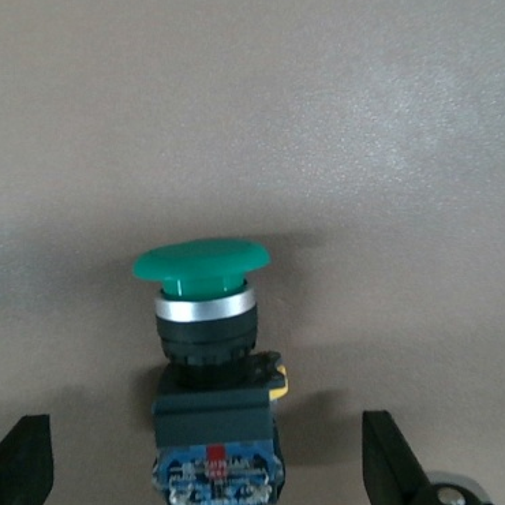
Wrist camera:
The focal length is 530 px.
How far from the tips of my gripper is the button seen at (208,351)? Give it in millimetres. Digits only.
28
